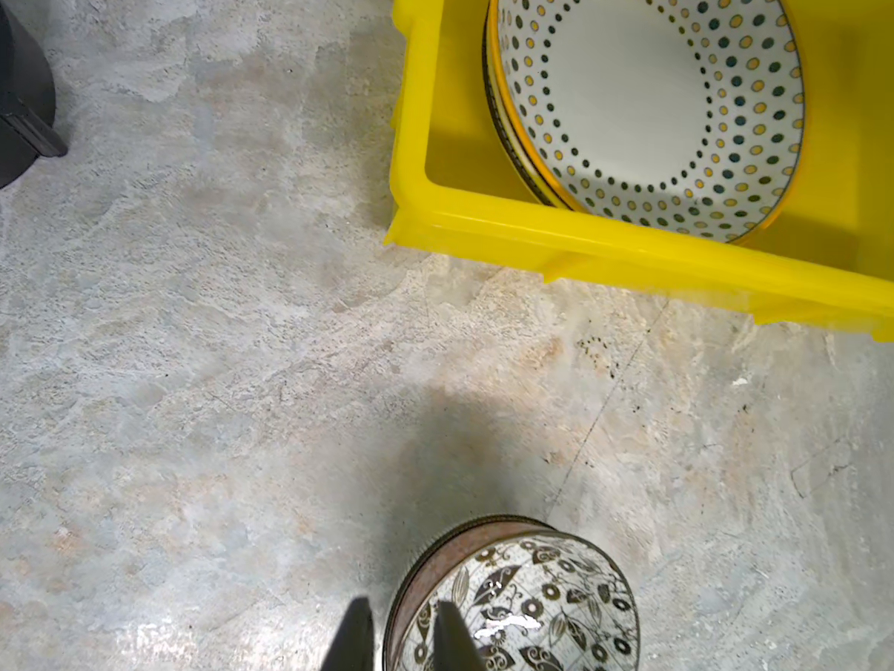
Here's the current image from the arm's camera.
Measured against the claw, the dotted plate @ <645, 65> lies right.
The axial distance from the jaws to the dotted plate @ <645, 65> is 10.7 in.
In the camera picture, the vertical way to aim at the dotted plate @ <645, 65> is up.
